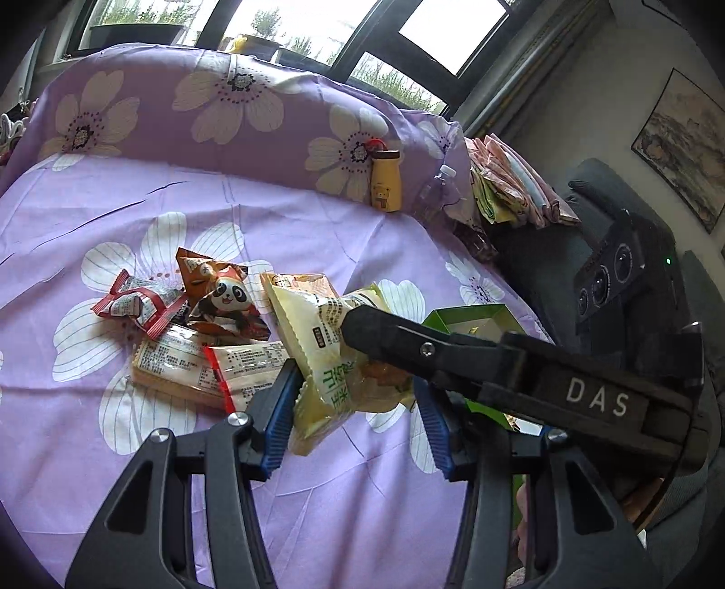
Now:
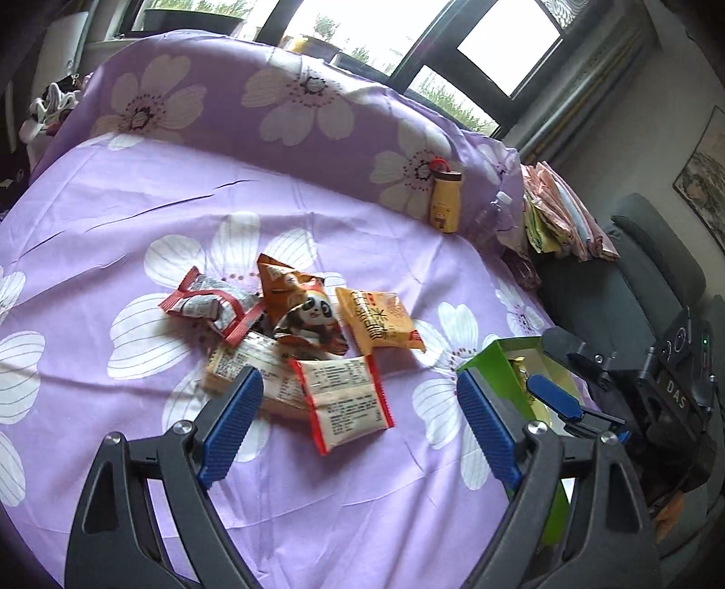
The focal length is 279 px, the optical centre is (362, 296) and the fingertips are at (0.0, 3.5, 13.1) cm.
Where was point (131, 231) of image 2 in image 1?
[69, 244]
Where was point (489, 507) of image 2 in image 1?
[452, 490]
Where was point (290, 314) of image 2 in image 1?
[202, 302]
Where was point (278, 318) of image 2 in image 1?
[193, 307]
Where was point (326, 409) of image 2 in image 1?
[241, 393]
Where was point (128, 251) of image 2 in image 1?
[66, 263]
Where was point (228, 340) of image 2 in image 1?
[149, 333]
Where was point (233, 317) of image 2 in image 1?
[153, 311]
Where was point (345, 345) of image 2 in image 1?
[265, 329]
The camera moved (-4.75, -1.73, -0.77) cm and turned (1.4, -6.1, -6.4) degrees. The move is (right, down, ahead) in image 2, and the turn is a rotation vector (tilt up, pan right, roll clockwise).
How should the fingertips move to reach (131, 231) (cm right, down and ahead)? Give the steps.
Same point in image 1: (69, 244)
Lens distortion: too large to triangulate
Depth ≈ 20.2 cm
Right of the camera ≈ -23.4 cm
Down from the camera ≈ -6.6 cm
From the fingertips = (right, down, depth) - fingertips = (-23.4, -6.6, 20.2) - (0.0, 3.5, 13.1) = (-23.4, -10.1, 7.1) cm
Between the fingers? no
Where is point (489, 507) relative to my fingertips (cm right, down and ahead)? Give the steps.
Same point in image 1: (452, 490)
Lens distortion: too large to triangulate
Depth ≈ 21.1 cm
Right of the camera ≈ 13.5 cm
Down from the camera ≈ 22.6 cm
From the fingertips = (right, down, depth) - fingertips = (13.5, 22.6, 21.1) - (0.0, 3.5, 13.1) = (13.5, 19.1, 8.0) cm
Between the fingers? no
